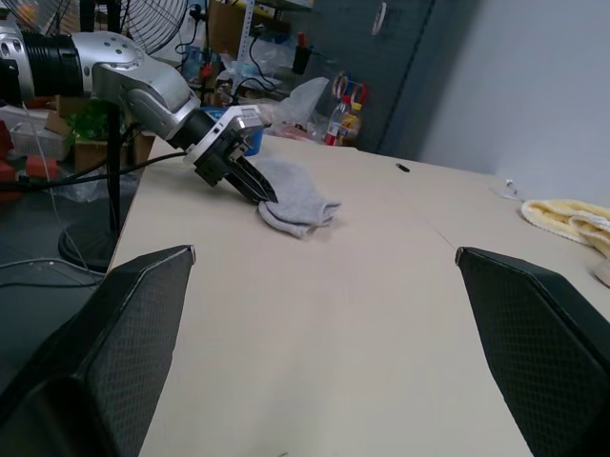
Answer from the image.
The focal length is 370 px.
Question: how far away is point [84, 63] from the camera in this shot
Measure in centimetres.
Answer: 34 centimetres

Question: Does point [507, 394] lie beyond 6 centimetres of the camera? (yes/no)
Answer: yes

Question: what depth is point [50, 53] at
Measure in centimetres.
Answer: 32 centimetres

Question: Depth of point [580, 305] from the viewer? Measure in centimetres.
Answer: 7 centimetres

